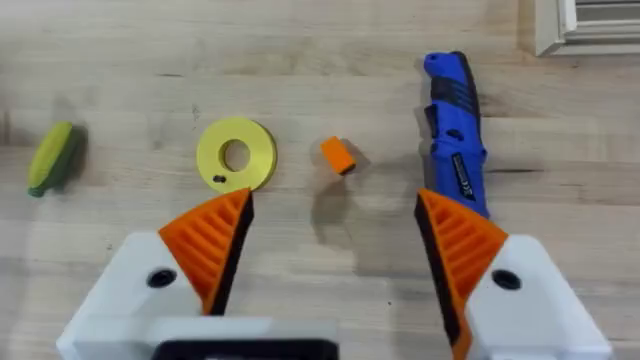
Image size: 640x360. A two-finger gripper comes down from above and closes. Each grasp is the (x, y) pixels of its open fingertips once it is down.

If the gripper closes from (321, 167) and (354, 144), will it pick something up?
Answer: Yes

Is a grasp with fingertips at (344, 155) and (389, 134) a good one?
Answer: No

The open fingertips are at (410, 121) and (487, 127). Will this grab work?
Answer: Yes

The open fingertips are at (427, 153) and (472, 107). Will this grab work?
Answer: No

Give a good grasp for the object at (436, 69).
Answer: [[418, 135], [486, 127]]

